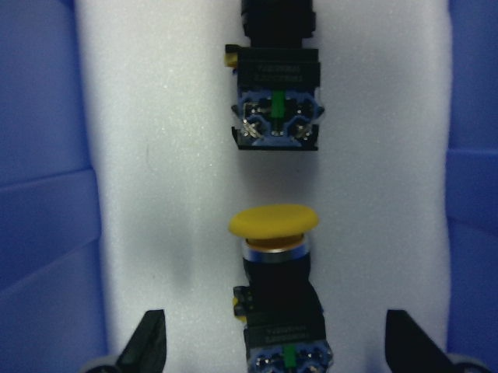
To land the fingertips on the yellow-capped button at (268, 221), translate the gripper 0.5 cm to the left, 4.3 cm up and 0.0 cm forward.
